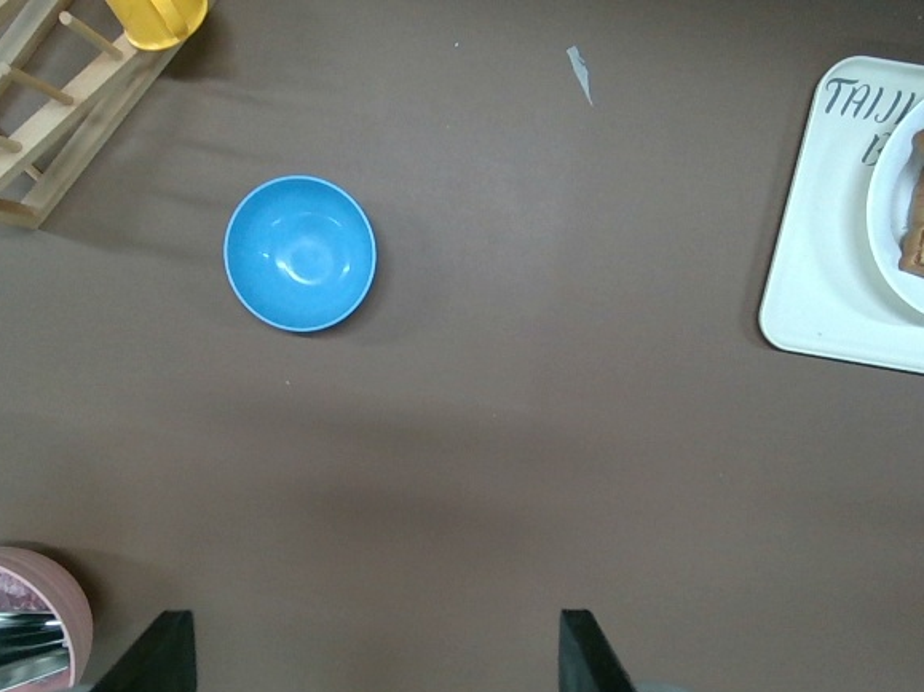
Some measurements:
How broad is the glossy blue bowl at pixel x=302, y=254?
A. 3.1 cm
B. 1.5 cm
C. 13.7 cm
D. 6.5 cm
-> C. 13.7 cm
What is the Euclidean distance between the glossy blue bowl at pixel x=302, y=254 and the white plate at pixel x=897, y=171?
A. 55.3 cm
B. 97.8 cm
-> A. 55.3 cm
